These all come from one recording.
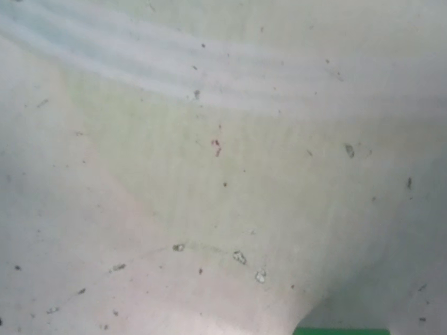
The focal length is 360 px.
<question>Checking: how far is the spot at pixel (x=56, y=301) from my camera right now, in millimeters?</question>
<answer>151mm.</answer>
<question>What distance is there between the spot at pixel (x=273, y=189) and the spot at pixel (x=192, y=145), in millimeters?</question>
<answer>31mm.</answer>
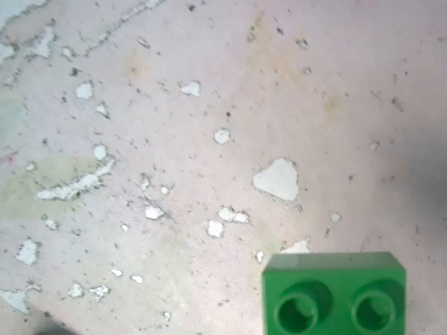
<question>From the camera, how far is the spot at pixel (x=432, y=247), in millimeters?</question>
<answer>153mm.</answer>
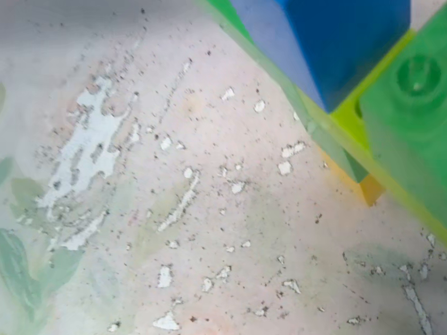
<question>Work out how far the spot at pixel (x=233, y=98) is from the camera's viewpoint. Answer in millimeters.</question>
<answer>238mm.</answer>
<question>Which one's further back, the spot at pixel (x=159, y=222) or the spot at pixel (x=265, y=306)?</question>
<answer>The spot at pixel (x=159, y=222).</answer>
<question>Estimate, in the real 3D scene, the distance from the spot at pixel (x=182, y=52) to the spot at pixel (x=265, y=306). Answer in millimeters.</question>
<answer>165mm.</answer>
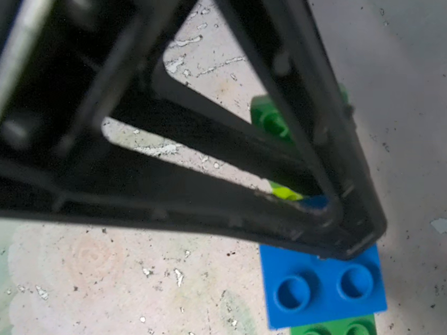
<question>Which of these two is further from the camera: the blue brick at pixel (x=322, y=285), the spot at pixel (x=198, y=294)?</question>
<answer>The spot at pixel (x=198, y=294).</answer>
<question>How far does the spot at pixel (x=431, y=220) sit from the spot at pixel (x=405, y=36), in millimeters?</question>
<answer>127mm.</answer>
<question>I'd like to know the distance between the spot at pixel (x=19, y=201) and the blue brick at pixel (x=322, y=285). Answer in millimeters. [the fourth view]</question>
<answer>64mm.</answer>
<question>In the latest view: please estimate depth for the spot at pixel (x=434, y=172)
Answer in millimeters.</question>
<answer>216mm.</answer>
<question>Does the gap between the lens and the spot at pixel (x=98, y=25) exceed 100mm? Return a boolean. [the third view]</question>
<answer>True</answer>
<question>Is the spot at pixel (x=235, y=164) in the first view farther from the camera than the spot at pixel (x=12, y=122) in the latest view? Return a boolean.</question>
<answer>True</answer>
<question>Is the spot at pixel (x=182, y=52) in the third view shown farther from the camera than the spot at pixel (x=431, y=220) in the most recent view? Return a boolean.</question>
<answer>True</answer>
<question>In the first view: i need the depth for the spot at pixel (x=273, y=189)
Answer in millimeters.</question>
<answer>122mm.</answer>
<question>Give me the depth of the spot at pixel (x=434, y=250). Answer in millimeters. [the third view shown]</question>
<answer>153mm.</answer>
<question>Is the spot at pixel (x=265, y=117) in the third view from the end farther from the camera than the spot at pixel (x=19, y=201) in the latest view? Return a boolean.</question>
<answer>True</answer>
